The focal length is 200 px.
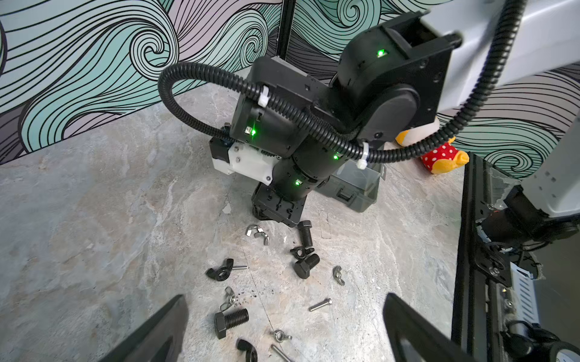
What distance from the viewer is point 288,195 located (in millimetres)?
265

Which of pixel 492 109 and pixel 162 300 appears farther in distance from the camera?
pixel 492 109

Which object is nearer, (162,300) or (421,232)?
(162,300)

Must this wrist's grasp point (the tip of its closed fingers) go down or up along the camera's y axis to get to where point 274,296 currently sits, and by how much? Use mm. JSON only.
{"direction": "down", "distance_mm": 101}

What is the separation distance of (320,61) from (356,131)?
27.42 inches

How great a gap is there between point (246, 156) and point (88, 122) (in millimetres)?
389

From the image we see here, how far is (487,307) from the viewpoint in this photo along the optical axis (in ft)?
1.155

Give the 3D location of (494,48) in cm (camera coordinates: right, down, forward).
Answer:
(12.6, -7.7, 12.3)

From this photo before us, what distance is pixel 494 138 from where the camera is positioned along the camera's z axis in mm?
589

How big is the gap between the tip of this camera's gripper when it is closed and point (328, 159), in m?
0.135

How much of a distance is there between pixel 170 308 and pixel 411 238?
438 millimetres

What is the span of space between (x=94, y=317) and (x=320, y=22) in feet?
2.798

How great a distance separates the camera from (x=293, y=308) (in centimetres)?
29.0

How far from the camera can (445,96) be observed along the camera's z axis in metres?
0.144

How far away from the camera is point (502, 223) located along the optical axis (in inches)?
15.53

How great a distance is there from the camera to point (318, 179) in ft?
0.755

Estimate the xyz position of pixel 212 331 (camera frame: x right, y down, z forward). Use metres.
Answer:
(-0.093, 0.175, 0.258)

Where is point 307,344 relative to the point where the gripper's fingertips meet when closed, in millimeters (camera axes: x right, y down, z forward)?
(28, 148, 174)

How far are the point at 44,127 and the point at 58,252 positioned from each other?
237 mm

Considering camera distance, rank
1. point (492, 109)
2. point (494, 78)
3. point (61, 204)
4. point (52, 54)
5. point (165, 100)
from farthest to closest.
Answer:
point (492, 109) > point (52, 54) > point (61, 204) > point (165, 100) > point (494, 78)

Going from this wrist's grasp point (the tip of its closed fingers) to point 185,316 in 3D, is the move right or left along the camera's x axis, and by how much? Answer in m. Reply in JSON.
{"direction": "left", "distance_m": 0.046}

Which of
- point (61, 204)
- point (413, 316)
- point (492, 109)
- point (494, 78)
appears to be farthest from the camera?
point (492, 109)

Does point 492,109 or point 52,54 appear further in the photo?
point 492,109

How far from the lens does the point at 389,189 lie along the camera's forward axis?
46.8 cm

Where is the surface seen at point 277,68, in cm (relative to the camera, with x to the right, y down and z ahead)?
(-0.7, -8.9, 16.8)

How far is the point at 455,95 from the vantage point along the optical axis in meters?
0.145

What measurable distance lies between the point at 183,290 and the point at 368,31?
338mm
